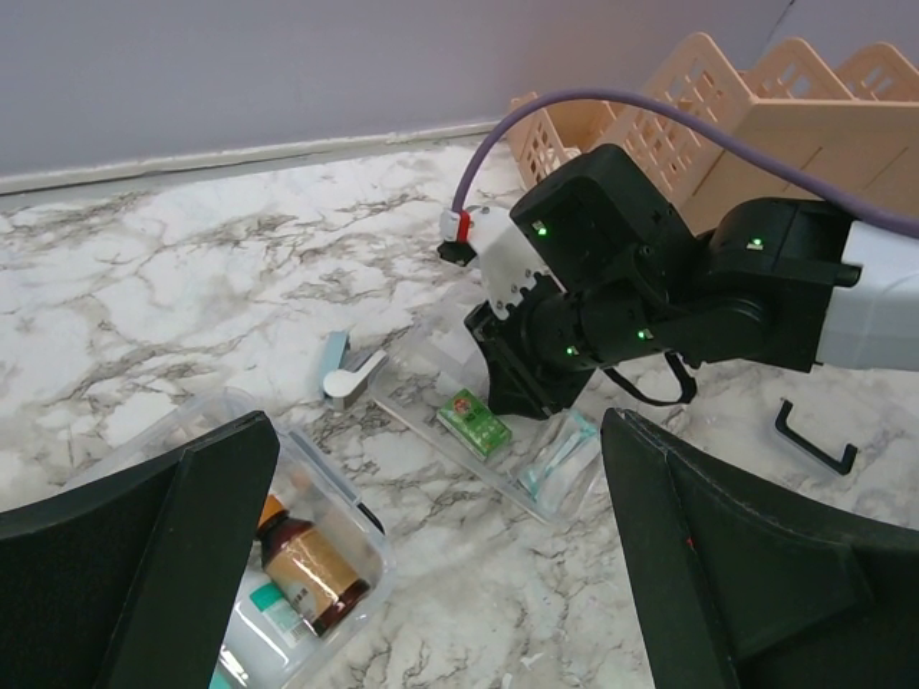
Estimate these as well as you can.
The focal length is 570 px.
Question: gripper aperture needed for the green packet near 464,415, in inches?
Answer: 1.3 in

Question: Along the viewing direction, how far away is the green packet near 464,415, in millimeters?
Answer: 484 mm

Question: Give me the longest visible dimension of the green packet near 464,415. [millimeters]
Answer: 60 mm

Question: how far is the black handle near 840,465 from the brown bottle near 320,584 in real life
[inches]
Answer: 18.4 in

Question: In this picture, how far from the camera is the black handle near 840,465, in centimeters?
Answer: 51.4 cm

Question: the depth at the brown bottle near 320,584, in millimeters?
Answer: 364 mm

